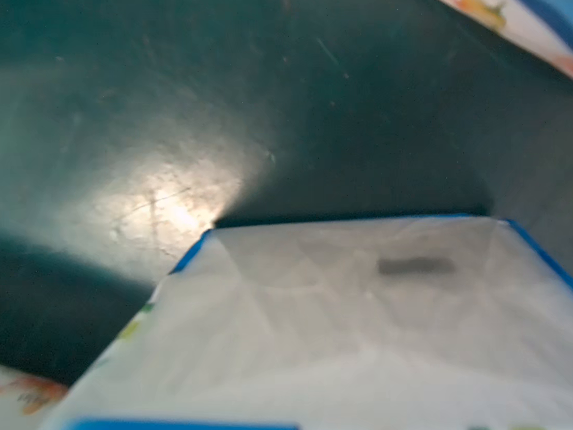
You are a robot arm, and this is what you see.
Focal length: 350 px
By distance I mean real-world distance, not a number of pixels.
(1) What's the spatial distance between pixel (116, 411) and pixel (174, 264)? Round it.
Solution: Just about 7 centimetres.
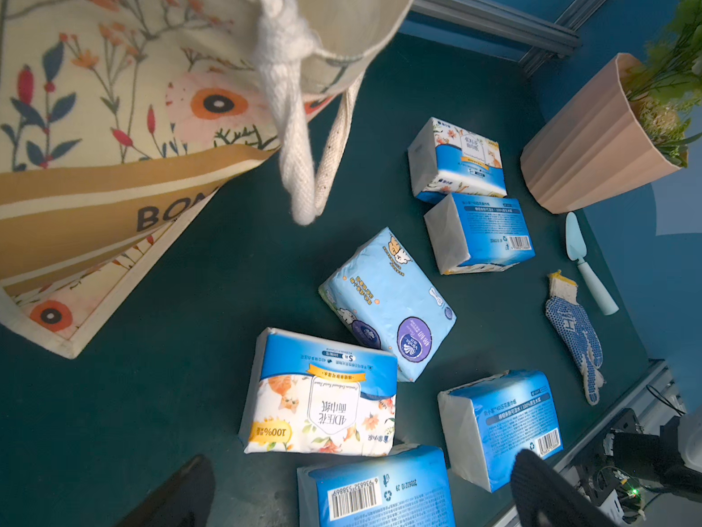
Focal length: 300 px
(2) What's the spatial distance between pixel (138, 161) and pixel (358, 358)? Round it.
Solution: Just about 20 centimetres.
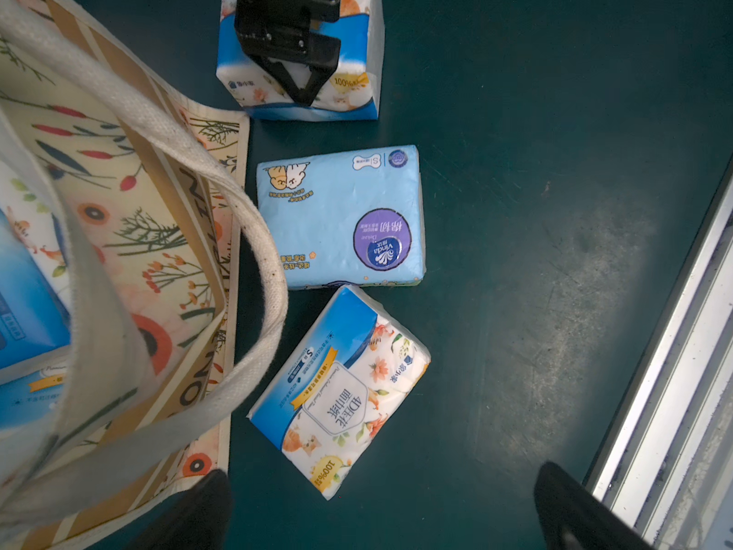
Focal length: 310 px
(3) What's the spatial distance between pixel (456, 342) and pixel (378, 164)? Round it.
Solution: Just about 16 centimetres.
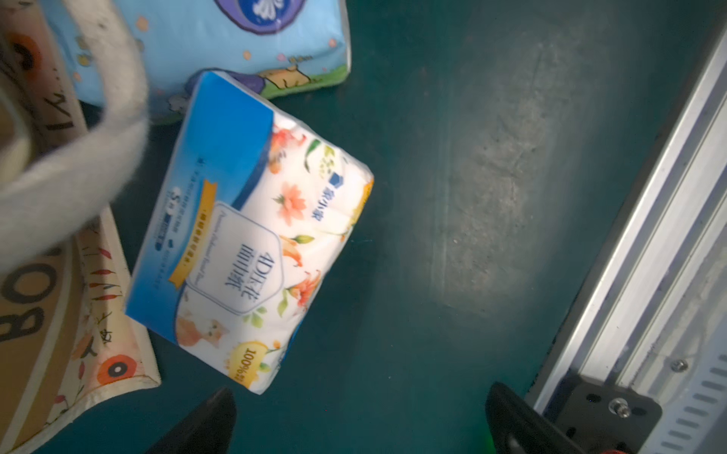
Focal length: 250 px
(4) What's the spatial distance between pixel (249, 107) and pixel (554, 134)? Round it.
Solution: Just about 18 centimetres.
